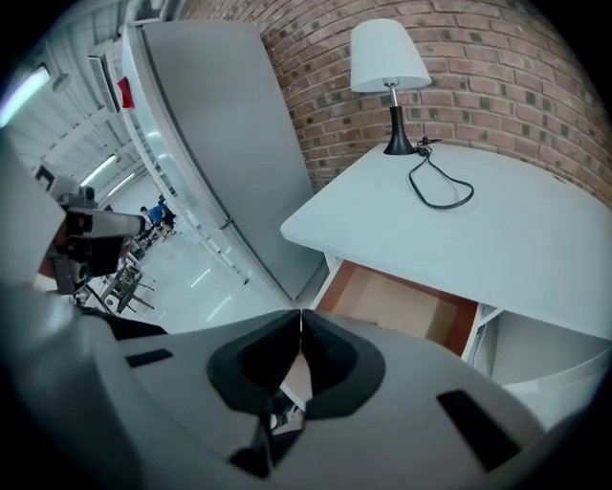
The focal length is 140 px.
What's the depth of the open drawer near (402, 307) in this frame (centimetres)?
28.3 centimetres
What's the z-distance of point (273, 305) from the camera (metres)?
0.951 metres
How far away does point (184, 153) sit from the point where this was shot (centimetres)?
31.5 centimetres
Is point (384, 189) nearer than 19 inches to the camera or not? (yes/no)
Yes
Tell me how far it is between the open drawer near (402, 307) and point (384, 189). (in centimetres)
26.7 centimetres
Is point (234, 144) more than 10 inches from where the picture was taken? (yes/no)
Yes
